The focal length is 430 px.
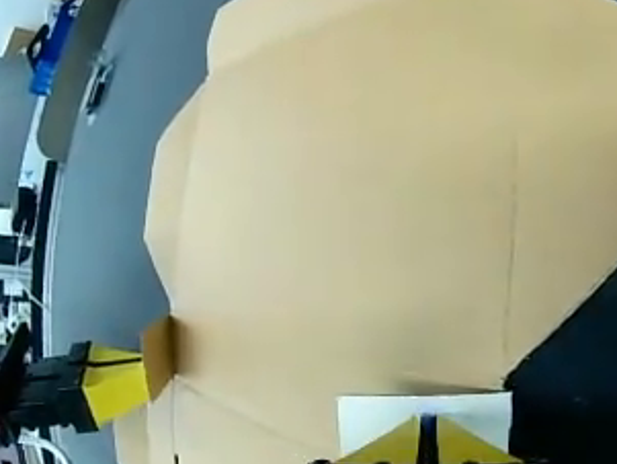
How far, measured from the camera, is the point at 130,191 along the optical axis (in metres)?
0.337

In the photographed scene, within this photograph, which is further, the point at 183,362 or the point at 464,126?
the point at 183,362

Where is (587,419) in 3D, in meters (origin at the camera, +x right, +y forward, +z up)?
(0.065, 0.080, -0.045)

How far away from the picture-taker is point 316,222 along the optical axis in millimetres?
159

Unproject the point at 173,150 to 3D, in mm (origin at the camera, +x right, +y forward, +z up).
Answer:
(-92, 275, 53)

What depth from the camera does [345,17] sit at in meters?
0.171

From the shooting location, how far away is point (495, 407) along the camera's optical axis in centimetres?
9.7

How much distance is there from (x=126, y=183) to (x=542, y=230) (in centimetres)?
33.7

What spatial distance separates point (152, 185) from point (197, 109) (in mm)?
66

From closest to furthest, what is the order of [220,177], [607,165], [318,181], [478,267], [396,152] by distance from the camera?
1. [607,165]
2. [478,267]
3. [396,152]
4. [318,181]
5. [220,177]

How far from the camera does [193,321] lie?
0.221 metres

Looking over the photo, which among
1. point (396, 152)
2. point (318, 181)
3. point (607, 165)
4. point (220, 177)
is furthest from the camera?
point (220, 177)

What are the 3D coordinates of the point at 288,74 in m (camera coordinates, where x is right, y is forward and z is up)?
(-0.012, 0.191, 0.072)

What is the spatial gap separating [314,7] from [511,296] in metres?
0.162

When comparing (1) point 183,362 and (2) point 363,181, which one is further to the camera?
(1) point 183,362

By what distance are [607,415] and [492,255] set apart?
5.2 centimetres

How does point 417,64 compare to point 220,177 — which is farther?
point 220,177

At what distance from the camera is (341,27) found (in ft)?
0.562

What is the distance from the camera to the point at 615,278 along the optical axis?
0.082 metres

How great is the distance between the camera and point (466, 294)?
0.111 metres

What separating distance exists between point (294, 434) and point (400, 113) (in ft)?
0.404

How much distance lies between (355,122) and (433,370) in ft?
0.295

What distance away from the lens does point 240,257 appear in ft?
0.634
